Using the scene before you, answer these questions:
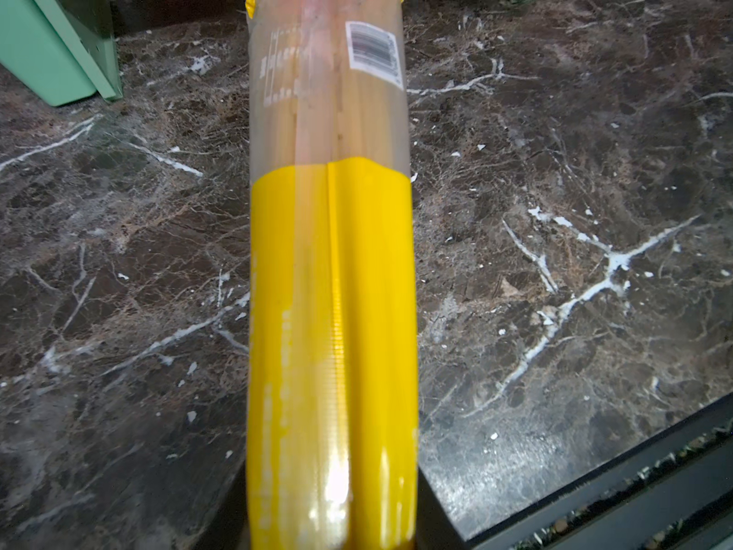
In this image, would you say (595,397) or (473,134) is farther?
(473,134)

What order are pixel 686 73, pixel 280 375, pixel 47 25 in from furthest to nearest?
pixel 686 73
pixel 47 25
pixel 280 375

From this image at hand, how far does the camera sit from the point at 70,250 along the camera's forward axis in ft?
0.768

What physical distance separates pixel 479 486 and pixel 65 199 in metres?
0.363

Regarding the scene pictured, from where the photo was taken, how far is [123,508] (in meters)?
0.059

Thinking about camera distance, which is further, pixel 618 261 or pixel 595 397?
pixel 618 261

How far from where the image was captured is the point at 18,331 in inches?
8.22

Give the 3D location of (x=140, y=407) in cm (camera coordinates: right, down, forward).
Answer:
(-16.4, 8.9, 20.7)

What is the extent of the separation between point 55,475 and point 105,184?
0.720ft

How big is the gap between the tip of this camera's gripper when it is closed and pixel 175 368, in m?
0.182

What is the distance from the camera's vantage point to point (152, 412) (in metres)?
0.207

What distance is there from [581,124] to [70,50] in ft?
1.601

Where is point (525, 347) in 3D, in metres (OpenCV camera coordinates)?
(0.122, 0.053, 0.262)

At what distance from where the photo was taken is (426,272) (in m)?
0.272

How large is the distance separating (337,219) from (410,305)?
2.8 centimetres

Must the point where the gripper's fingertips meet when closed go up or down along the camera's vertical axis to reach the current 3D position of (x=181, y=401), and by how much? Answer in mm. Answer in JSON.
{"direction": "down", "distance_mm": 38}

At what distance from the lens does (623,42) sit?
406mm

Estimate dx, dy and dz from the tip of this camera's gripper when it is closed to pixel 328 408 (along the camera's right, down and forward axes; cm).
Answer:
(0.5, -2.2, -3.0)

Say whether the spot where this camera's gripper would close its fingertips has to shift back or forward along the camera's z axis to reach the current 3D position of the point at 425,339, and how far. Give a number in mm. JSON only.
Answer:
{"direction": "forward", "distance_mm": 158}

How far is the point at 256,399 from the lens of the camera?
66 mm

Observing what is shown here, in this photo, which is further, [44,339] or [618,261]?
[618,261]

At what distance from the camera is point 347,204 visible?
8.2 centimetres

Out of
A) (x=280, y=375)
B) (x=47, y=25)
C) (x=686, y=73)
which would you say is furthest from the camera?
(x=686, y=73)

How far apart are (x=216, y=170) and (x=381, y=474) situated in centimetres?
29.1

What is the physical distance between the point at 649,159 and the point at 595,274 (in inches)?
5.79

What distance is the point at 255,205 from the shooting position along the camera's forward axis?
3.32 inches

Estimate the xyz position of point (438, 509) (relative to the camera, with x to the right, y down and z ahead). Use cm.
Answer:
(1.5, 4.7, 7.0)
